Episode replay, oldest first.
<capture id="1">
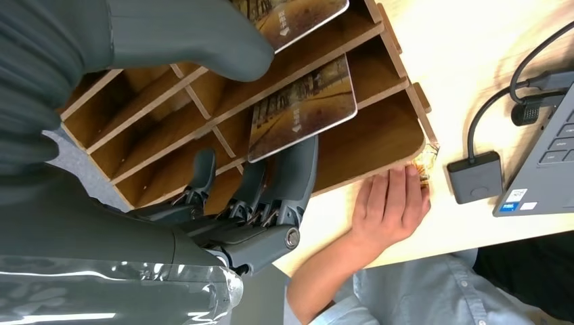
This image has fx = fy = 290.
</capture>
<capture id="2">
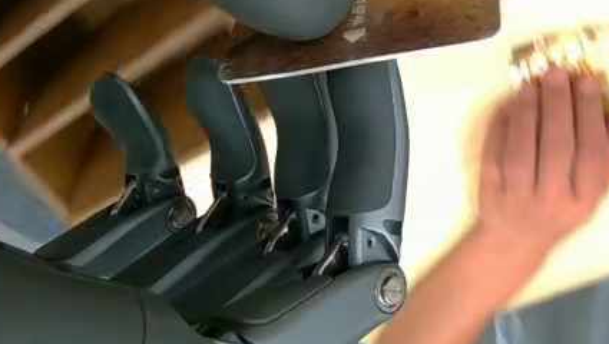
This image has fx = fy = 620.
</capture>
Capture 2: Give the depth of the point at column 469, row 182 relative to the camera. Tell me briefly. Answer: Its depth is about 426 mm.
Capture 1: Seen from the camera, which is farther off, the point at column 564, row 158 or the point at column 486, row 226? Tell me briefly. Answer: That would be the point at column 486, row 226.
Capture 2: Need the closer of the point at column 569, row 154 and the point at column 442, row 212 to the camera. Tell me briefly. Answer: the point at column 569, row 154
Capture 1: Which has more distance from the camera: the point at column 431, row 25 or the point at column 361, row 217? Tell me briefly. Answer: The farther one is the point at column 361, row 217.
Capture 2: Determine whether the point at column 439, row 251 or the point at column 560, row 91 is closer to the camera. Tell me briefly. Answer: The point at column 560, row 91 is nearer.
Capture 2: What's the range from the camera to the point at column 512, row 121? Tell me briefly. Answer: Roughly 376 mm from the viewpoint.
